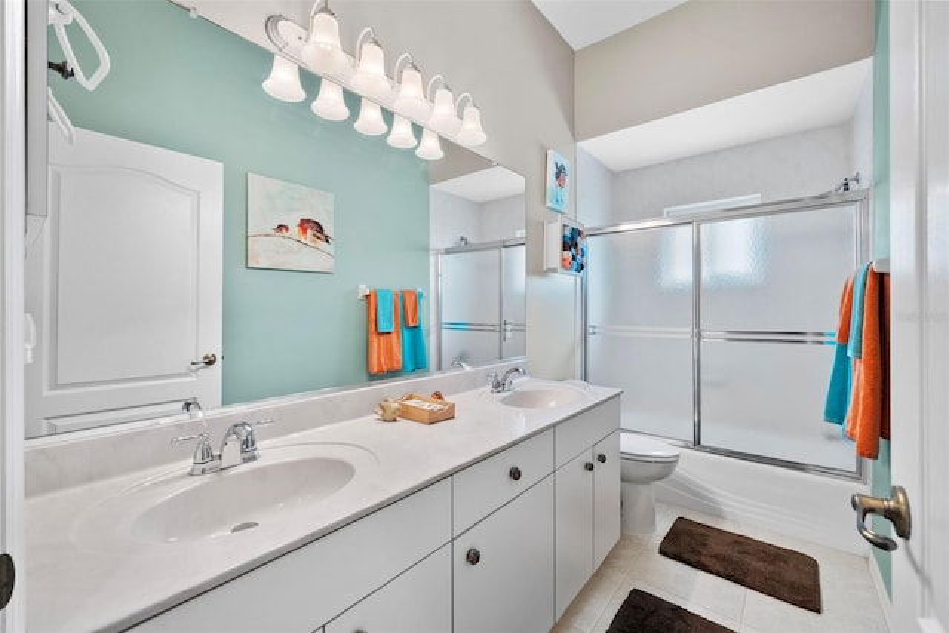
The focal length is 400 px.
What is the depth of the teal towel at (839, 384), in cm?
171.3
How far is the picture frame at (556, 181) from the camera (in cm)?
251.2
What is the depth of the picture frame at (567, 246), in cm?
240.6
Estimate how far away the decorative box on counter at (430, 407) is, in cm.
138.5
